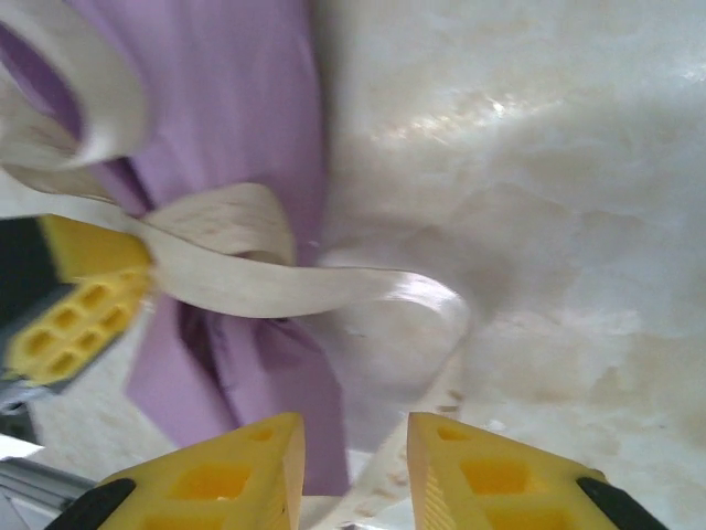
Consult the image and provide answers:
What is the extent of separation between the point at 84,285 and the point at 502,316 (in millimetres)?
161

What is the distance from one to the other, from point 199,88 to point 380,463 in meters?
0.142

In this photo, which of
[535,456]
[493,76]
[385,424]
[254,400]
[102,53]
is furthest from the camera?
[385,424]

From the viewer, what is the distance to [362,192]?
18.4 centimetres

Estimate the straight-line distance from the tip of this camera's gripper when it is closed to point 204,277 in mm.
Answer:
95

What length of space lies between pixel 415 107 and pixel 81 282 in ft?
0.444

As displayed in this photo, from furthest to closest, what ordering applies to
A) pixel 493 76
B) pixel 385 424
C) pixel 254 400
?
pixel 385 424
pixel 254 400
pixel 493 76

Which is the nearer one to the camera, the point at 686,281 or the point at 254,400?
the point at 686,281

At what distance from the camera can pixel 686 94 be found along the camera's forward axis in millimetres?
125

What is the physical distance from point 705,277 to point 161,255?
0.195m

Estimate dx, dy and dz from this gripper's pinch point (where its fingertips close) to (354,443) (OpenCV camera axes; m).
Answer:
(0.000, 0.067, 0.161)

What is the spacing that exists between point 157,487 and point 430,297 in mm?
129

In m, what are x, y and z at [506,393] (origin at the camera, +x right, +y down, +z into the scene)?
(0.069, 0.056, 0.195)

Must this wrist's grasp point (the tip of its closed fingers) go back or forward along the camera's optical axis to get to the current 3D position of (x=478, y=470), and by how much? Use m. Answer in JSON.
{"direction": "back", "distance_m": 0.022}

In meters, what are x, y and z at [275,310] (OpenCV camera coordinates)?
(-0.029, 0.015, 0.162)

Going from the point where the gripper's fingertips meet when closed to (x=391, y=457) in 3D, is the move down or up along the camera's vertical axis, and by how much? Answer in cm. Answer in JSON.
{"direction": "down", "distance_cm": 3.1}

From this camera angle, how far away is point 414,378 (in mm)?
215

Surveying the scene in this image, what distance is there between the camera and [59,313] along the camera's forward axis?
0.491 ft

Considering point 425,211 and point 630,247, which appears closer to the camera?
point 630,247

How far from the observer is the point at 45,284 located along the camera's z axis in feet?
0.474

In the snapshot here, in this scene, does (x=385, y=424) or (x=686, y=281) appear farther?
(x=385, y=424)

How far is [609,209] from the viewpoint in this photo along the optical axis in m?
0.146

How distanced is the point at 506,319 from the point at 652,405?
0.063 metres

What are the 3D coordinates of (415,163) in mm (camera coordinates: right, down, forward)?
(24, -41, 170)

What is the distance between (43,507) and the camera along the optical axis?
1.994 feet

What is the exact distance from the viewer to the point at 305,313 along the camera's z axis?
16.3 cm

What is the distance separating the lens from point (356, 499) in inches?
6.24
